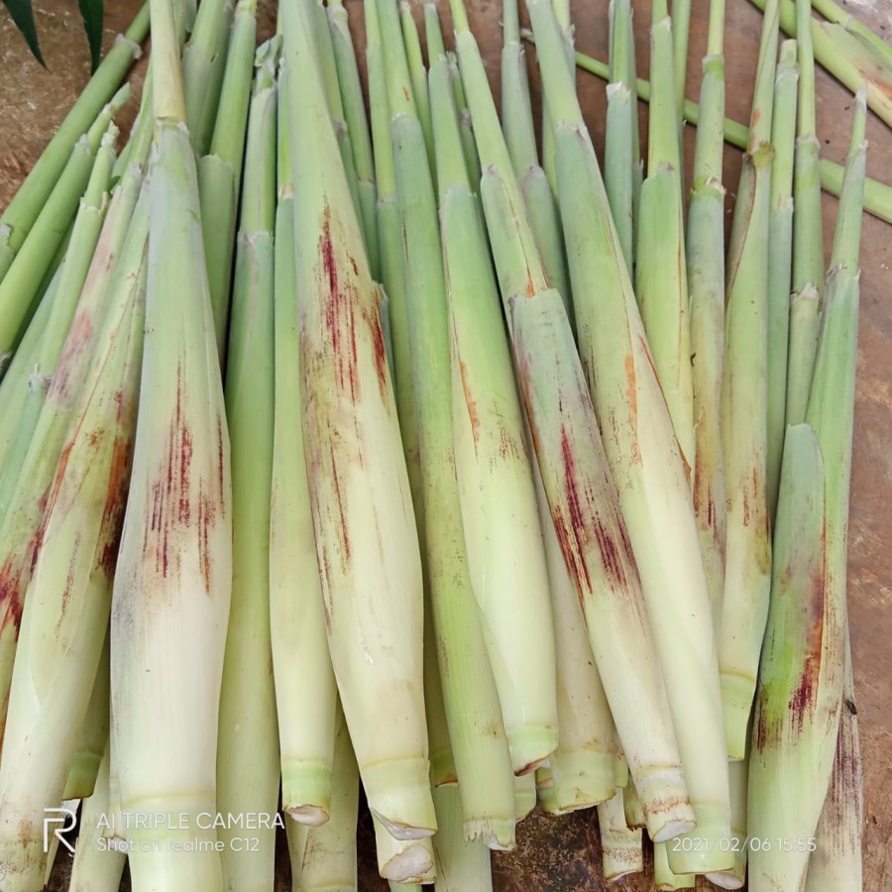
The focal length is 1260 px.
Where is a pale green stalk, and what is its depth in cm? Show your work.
Position in the image: (813, 578)
Edge pixels: (777, 887), (860, 96)
Size in pixels = √((860 - 777)² + (887 - 96)²) = 795 px
Actual size ≈ 29.0 cm
Distance = focal length · actual size / size in pixels = 1260 · 29.0 / 795 = 46.0 cm
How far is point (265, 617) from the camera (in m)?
0.437
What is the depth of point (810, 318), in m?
0.534
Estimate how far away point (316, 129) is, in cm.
49.3
